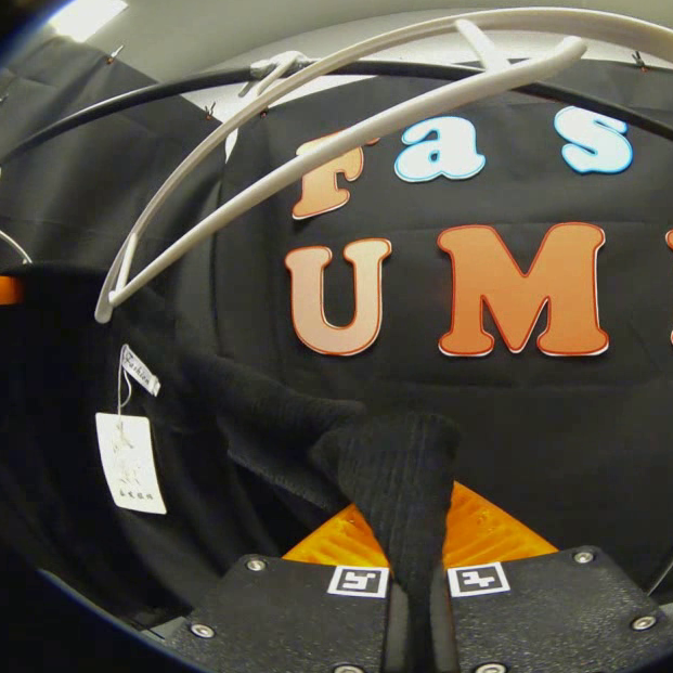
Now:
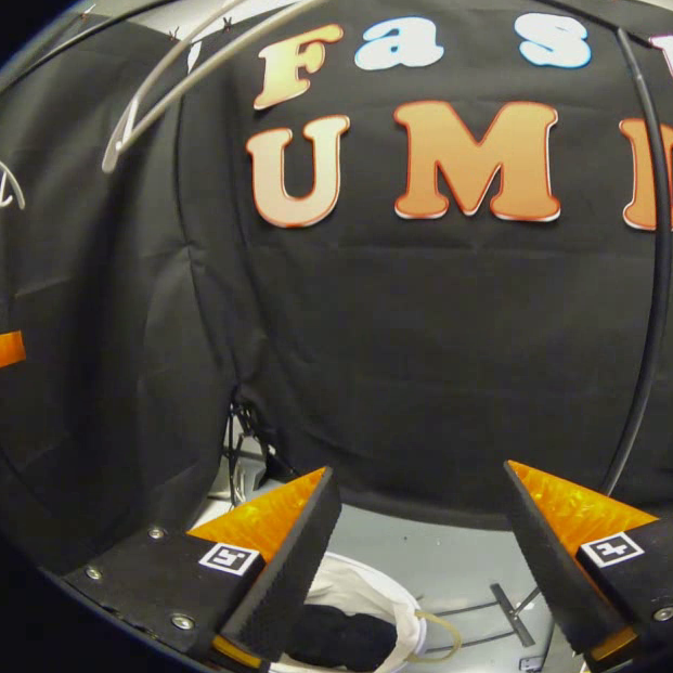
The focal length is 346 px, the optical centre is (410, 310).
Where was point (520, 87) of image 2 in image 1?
[566, 202]
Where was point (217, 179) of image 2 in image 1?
[254, 291]
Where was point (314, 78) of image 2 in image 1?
[354, 188]
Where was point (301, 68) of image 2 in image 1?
[340, 175]
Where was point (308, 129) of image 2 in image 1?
[348, 251]
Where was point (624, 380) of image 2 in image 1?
[669, 499]
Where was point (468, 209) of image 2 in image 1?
[515, 347]
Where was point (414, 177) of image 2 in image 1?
[459, 312]
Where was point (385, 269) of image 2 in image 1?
[429, 405]
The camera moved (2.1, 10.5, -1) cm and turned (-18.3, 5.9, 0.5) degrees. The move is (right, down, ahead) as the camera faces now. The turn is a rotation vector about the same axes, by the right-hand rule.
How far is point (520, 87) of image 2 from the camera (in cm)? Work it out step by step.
Same point in image 1: (566, 202)
Lens distortion: too large to triangulate
Depth ≈ 61.2 cm
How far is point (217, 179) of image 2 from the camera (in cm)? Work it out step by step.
Same point in image 1: (254, 291)
Lens distortion: too large to triangulate
Depth ≈ 88.3 cm
